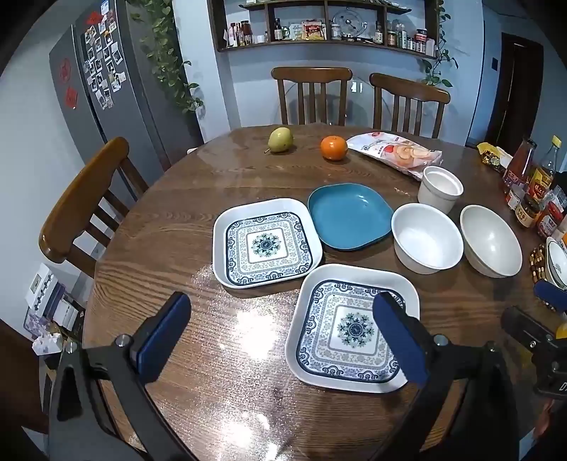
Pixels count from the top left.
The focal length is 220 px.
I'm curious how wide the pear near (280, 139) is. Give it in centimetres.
about 6 centimetres
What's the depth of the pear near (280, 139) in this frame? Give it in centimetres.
about 47 centimetres
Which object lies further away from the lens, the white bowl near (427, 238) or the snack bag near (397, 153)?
the snack bag
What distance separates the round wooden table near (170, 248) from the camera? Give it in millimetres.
about 330 millimetres
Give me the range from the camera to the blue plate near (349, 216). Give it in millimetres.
about 339 millimetres
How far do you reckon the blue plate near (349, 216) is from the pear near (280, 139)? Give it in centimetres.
about 26 centimetres
